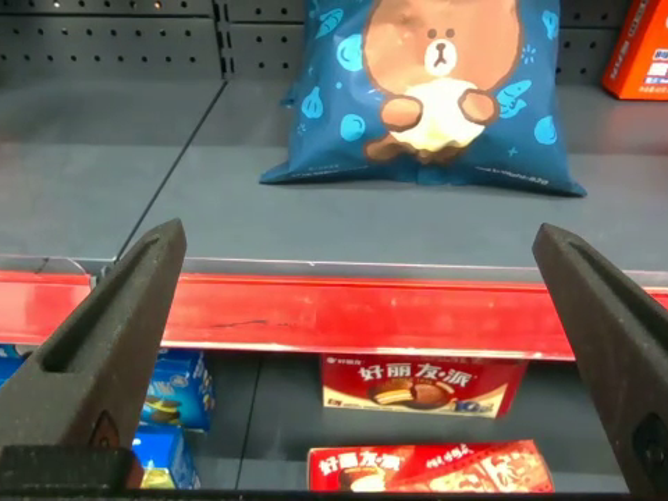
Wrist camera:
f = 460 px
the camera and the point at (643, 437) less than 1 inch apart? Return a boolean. false
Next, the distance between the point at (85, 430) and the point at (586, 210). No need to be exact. around 12 inches
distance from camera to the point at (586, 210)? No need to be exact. around 11 inches
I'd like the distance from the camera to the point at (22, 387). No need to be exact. around 3 inches
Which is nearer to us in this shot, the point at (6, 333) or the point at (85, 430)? the point at (85, 430)
